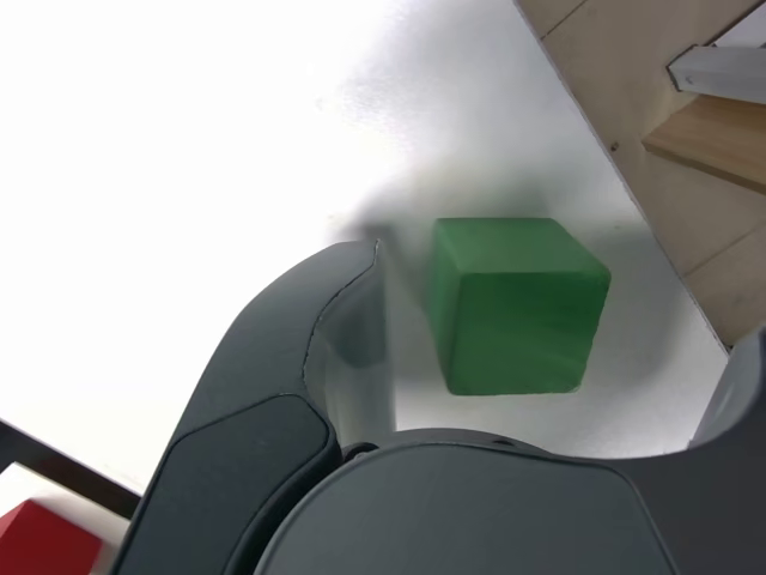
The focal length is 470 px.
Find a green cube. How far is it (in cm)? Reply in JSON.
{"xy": [518, 304], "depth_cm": 12.0}
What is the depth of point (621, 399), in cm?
19.1
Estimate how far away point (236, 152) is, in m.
0.138
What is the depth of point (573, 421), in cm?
19.5
